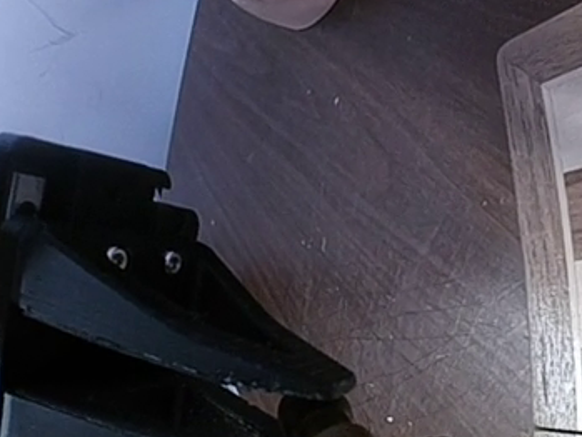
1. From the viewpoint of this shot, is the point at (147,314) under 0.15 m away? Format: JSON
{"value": true}
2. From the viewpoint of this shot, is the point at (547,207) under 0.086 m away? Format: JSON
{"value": false}
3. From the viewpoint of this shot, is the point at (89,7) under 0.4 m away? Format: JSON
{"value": false}
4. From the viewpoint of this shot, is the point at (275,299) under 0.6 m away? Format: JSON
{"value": true}
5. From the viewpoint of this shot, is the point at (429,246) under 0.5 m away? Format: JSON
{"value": true}
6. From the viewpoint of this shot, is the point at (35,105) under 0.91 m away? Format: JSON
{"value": true}
